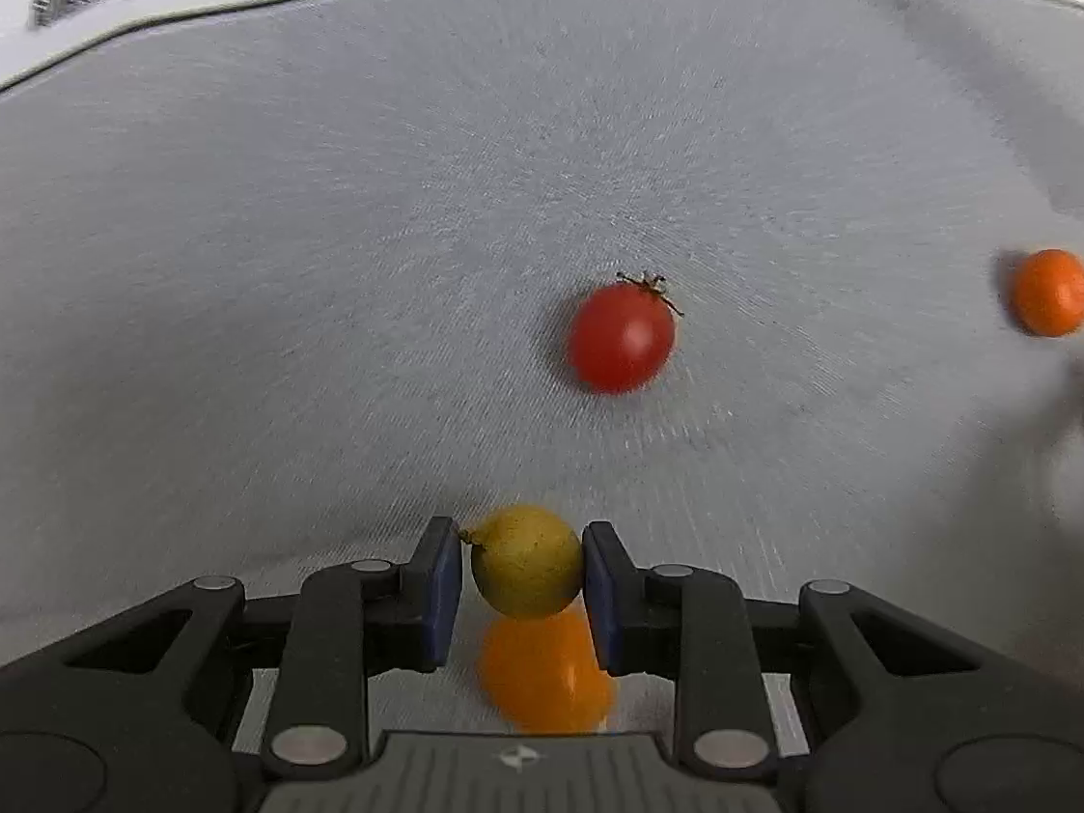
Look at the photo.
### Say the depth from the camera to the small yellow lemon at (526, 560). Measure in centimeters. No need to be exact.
Roughly 13 cm from the viewpoint.

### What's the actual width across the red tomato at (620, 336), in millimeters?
Just about 30 mm.

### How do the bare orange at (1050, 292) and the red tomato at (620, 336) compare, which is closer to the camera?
The red tomato is closest.

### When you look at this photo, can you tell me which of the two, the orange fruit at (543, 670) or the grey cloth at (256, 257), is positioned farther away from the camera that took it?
I think the grey cloth.

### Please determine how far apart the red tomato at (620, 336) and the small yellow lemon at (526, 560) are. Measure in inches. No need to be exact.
Just about 3 in.

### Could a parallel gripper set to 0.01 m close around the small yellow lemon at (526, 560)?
No

